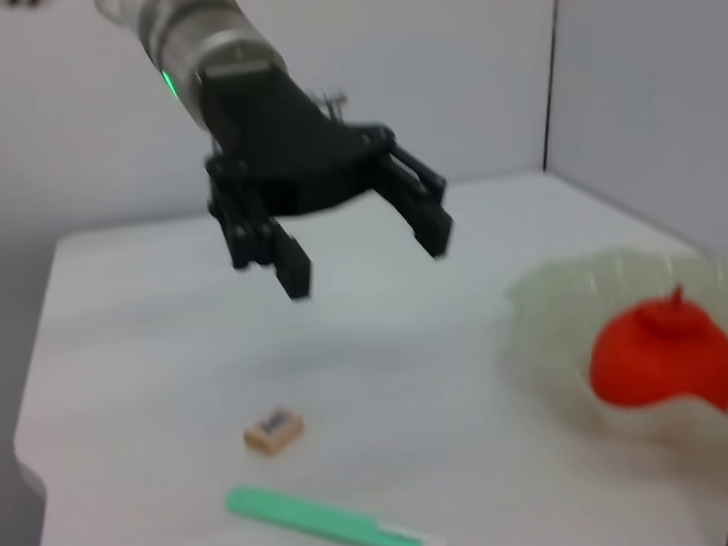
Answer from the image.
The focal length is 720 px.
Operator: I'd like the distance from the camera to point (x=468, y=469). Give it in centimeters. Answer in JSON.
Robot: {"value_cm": 42.0}
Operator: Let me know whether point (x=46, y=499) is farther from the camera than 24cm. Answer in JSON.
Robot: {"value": true}
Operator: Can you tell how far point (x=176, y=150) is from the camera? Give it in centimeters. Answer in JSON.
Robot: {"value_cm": 82.6}
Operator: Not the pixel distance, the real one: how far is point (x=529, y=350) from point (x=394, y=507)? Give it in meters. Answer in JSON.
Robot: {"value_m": 0.131}
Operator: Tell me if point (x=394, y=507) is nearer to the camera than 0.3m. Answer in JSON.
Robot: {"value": false}
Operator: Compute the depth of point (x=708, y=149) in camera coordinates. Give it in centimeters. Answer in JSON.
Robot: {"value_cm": 66.6}
